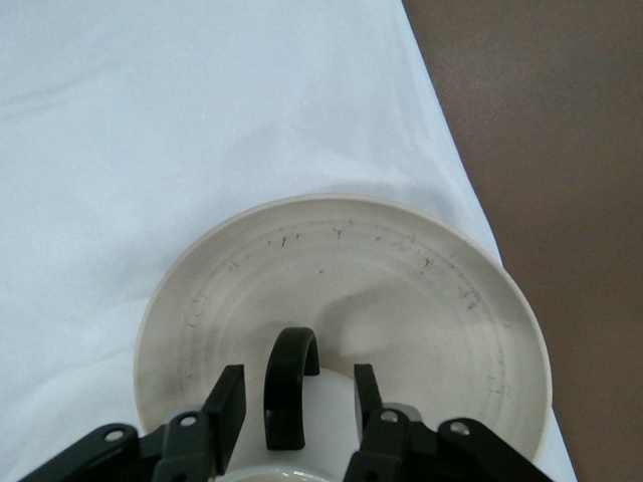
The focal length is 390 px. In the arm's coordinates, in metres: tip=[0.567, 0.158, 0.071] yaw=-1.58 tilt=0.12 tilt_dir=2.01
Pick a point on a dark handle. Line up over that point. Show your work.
Dark handle: at (293, 360)
Spot straight below the gripper: (301, 374)
Gap right in the picture ≈ -0.005 m
Gap up in the picture ≈ 0.003 m
Picture right, in the arm's axes = (cos(yaw), sin(yaw)) = (cos(-1.58), sin(-1.58)) = (-0.009, -1.000)
Picture up, in the arm's axes = (-sin(yaw), cos(yaw)) = (1.000, -0.009)
Move = gap right × picture right + gap up × picture up = -0.005 × (-0.009, -1.000) + 0.003 × (1.000, -0.009) = (0.003, 0.005) m
New position = tip + move = (0.567, 0.158) + (0.003, 0.005) = (0.570, 0.163) m
Distance to move = √(0.003² + 0.005²) = 0.006 m
Lined up before the move (within 0.02 m)? 0.006 < 0.02, so yes
